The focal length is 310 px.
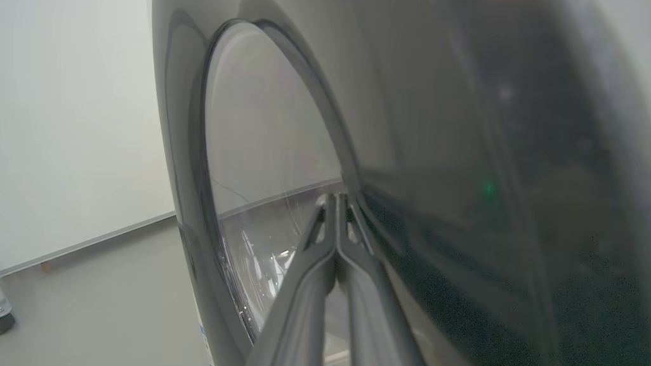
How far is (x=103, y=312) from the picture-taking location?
81.2 cm

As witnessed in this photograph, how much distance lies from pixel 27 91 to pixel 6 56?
7.8 centimetres

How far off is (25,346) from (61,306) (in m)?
0.141

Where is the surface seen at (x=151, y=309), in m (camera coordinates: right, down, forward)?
(-0.475, 0.346, 0.821)

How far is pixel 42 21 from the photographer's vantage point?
691 mm

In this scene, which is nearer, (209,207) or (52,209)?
(209,207)

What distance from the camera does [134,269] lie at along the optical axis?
986 millimetres

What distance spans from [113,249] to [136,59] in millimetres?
598

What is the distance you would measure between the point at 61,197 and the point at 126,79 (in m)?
0.350

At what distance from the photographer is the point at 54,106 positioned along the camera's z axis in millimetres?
734

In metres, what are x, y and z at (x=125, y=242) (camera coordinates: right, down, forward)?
(-0.659, 0.196, 1.003)

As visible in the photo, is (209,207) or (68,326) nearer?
(209,207)

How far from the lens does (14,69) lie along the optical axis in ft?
2.193

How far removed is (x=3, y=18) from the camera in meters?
0.640

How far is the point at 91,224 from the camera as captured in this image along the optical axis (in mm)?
827

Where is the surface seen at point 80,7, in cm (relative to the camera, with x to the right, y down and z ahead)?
(-59.1, -42.3, 74.1)

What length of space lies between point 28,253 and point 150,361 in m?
0.417

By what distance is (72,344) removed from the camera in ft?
2.300

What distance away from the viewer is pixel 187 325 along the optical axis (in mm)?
764

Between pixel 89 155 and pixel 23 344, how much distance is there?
19.12 inches

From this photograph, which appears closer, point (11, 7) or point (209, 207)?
point (209, 207)
